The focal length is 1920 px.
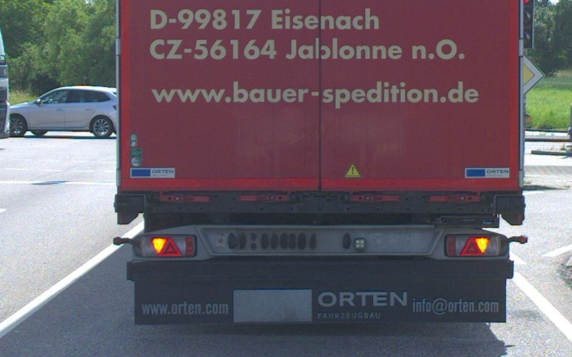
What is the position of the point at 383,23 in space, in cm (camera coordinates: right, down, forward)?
(61, -96, 1202)

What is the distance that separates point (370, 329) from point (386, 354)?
68 centimetres

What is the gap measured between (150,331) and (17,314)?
60.4 inches

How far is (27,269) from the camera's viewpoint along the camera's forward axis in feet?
54.9

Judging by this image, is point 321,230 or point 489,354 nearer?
point 489,354

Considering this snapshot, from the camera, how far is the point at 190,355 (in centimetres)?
1150

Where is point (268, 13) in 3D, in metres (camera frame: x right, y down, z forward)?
(-0.11, -1.01, 11.82)

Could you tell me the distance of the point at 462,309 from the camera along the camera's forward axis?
474 inches

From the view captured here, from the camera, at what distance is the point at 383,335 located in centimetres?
1234

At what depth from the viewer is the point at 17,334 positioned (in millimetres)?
12327

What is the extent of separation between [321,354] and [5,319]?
2735mm

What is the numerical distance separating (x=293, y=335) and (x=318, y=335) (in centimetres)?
17

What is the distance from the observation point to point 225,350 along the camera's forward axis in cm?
1166

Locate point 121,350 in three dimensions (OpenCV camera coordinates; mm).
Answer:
(-991, 1028, 11640)

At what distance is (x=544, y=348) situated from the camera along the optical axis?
11857 millimetres

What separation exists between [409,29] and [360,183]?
991 millimetres

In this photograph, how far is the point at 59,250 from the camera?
18688 millimetres

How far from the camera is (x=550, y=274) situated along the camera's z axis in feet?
54.7

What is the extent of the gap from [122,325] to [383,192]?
83.6 inches
